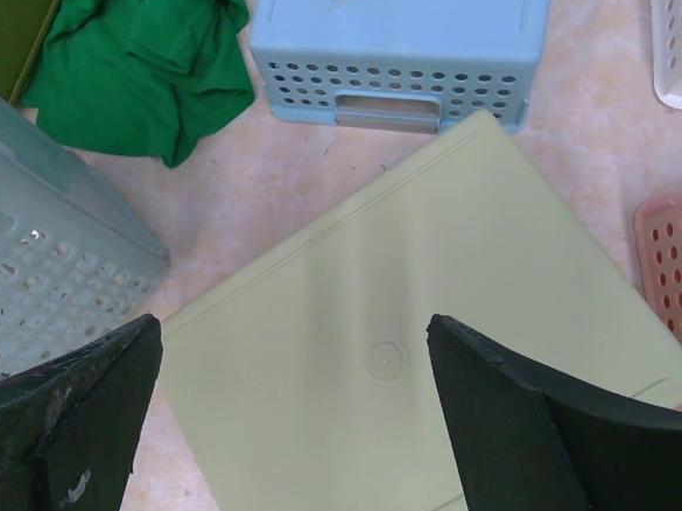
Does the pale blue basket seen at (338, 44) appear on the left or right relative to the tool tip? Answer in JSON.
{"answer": "right"}

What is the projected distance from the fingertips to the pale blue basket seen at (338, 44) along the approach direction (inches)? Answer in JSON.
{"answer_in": 8.7}

